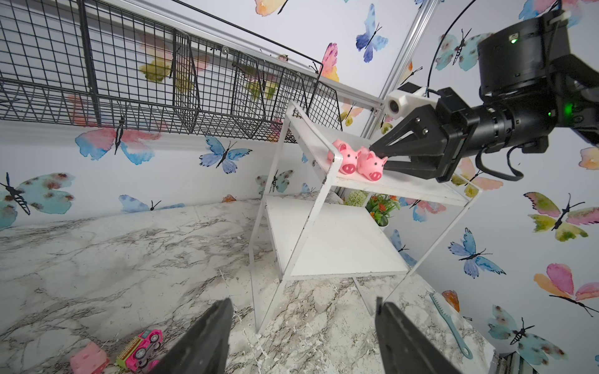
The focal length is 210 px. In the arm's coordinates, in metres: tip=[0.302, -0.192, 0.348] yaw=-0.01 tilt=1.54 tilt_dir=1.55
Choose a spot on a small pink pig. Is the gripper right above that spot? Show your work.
Small pink pig: at (350, 155)
Going straight down, the gripper lands: below the image
Error right in the image ~ 0.050 m
Error up in the image ~ 0.172 m
Image right, in the arm's axes = (cos(yaw), sin(yaw)) = (cos(-0.01), sin(-0.01)) = (1.000, -0.010)
Image up, in the arm's axes = (-sin(yaw), cos(yaw)) = (0.010, 1.000)
Move = error right * image right + error up * image up = 0.050 * (1.000, -0.010) + 0.172 * (0.010, 1.000) = (0.052, 0.171) m
New position = tip + move = (0.302, -0.192) + (0.052, 0.171) = (0.354, -0.021) m
Length of the move = sqrt(0.052**2 + 0.171**2) = 0.179 m
Lined up (within 0.02 m)? 0.179 >= 0.02, so no
